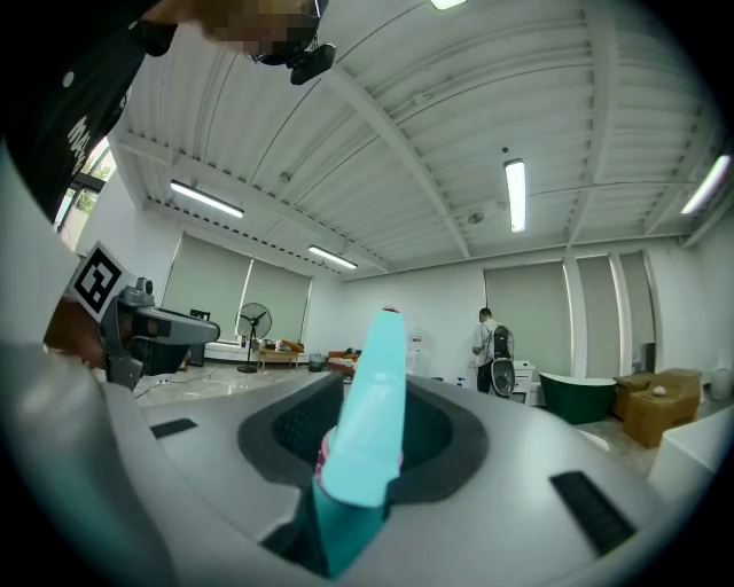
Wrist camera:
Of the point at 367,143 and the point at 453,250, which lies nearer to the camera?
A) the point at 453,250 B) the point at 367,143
B) the point at 367,143
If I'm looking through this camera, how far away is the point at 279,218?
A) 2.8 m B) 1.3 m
A) 2.8 m
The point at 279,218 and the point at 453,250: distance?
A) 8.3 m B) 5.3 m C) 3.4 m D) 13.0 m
C) 3.4 m
